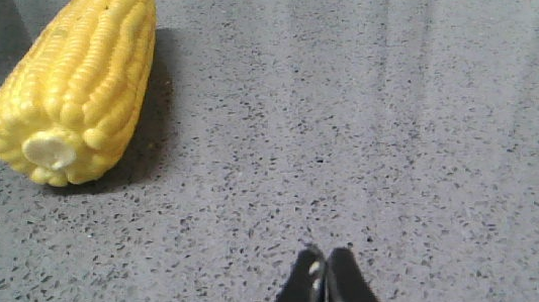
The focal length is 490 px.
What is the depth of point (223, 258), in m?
0.174
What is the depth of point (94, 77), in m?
0.190
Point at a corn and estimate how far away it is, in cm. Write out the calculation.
Location: (70, 100)
Opposite edges: (33, 43), (138, 118)
Span in pixels = √((138 - 33)² + (118 - 43)²) = 129 px
Physical span ≈ 5.1 cm
Depth = focal length × physical span / span in pixels = 490 × 5.1 / 129 = 19.4 cm
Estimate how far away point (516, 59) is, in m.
0.296
